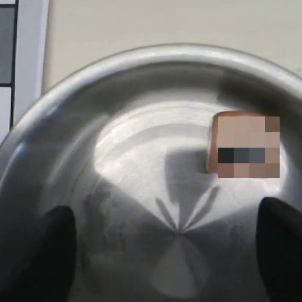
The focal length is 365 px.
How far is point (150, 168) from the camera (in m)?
0.195
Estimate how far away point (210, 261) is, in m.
0.189
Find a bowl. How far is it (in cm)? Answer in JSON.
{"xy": [137, 58], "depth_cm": 15.8}
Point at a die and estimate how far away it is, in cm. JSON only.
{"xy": [244, 144], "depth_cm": 16.2}
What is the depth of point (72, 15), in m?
0.206
